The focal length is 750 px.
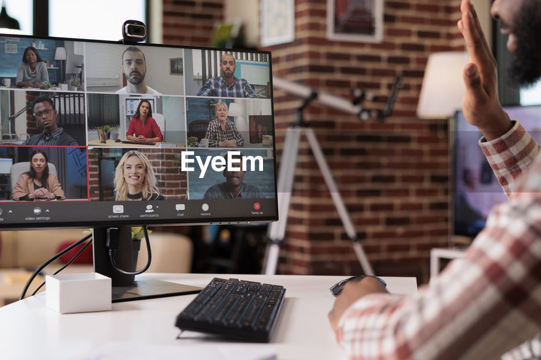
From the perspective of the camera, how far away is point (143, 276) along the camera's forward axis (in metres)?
1.72

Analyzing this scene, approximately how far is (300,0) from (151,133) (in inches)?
112

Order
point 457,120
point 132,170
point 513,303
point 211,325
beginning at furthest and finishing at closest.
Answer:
1. point 457,120
2. point 132,170
3. point 211,325
4. point 513,303

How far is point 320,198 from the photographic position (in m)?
4.19

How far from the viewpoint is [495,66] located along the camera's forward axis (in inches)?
53.0

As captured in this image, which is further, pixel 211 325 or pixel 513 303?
pixel 211 325

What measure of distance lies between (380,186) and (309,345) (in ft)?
10.9

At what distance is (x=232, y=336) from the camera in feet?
3.66

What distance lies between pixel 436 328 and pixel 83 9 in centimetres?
508

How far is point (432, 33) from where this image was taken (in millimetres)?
4464

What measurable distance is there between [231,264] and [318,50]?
1.39 meters

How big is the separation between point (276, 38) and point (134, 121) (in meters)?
2.99

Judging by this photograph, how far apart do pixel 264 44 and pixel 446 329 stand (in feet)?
12.7

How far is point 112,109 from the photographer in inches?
58.2

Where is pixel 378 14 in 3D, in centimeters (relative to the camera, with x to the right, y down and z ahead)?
(62, -95, 427)

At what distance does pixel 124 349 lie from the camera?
1010mm

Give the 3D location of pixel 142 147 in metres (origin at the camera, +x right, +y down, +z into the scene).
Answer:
(-0.26, -0.06, 1.50)

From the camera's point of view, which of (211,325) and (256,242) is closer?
(211,325)

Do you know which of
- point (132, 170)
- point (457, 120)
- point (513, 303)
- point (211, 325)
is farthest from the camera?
point (457, 120)

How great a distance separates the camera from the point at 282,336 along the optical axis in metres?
1.16

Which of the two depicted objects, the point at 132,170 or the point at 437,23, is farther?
the point at 437,23

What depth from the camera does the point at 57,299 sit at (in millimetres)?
1347

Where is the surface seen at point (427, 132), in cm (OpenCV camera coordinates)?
(94, -29, 447)
